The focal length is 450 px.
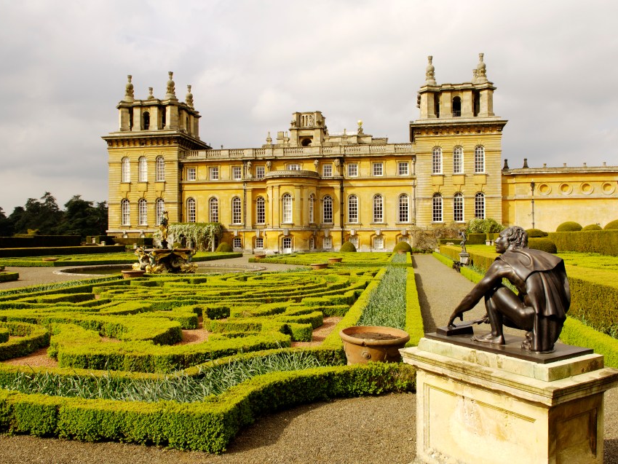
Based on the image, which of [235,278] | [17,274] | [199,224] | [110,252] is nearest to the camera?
[235,278]

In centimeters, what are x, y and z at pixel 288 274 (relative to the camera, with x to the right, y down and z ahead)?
(-65, 138, 1455)

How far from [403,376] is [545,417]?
9.09 feet

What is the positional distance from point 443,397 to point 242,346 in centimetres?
313

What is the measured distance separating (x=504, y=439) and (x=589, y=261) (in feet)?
41.9

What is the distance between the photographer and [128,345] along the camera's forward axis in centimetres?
572

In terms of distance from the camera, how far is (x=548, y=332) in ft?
9.01

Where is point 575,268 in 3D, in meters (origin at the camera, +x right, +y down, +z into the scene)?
(5.66, 0.77, 9.46)

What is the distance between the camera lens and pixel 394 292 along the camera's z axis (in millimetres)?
10676

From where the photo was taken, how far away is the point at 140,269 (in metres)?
17.0

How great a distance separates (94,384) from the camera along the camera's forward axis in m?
4.65

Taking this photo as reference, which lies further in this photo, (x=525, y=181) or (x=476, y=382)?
(x=525, y=181)

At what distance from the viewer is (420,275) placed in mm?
17145

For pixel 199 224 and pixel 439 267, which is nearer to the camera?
pixel 439 267

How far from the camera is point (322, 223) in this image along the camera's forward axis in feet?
125

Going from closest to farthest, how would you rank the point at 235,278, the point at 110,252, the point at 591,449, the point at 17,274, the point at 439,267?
the point at 591,449, the point at 235,278, the point at 17,274, the point at 439,267, the point at 110,252

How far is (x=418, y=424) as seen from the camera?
337 centimetres

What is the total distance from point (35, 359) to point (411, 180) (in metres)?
33.7

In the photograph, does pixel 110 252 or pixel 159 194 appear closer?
pixel 110 252

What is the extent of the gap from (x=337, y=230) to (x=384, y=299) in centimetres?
2797

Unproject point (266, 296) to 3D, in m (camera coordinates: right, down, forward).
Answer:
(-0.93, 1.39, 9.79)

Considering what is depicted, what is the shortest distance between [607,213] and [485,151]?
1116 cm

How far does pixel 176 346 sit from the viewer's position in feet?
19.0
